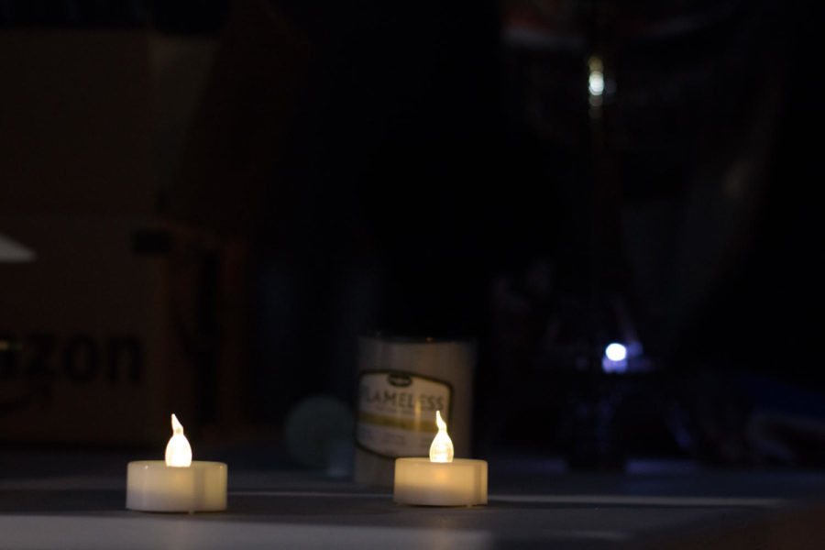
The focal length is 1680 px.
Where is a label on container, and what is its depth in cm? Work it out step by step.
Position in the image: (400, 412)
Opposite edges: (356, 433), (451, 387)
Size in the image = sqrt((451 - 356)^2 + (433 - 387)^2) = 106 px
True size ≈ 4.7 cm
Depth = focal length * true size / size in the image = 1680 * 4.7 / 106 = 74.5 cm
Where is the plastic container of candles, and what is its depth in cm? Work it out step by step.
Position in the image: (409, 401)
Opposite edges: (359, 481), (447, 340)
Size in the image = sqrt((447 - 359)^2 + (481 - 340)^2) = 166 px
True size ≈ 7.4 cm
Depth = focal length * true size / size in the image = 1680 * 7.4 / 166 = 74.9 cm
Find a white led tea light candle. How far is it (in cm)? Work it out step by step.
Position in the image: (176, 480)
Opposite edges: (126, 480), (225, 479)
Size in the image = sqrt((225 - 126)^2 + (480 - 479)^2) = 99 px
True size ≈ 3.6 cm
Depth = focal length * true size / size in the image = 1680 * 3.6 / 99 = 61.1 cm
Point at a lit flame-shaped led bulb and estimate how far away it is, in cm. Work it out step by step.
Position in the image: (178, 446)
Opposite edges: (173, 414), (180, 467)
Size in the image = sqrt((180 - 173)^2 + (467 - 414)^2) = 53 px
True size ≈ 1.9 cm
Depth = focal length * true size / size in the image = 1680 * 1.9 / 53 = 60.2 cm
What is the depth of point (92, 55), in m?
0.95
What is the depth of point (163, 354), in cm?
94.1
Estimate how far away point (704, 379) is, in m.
1.01
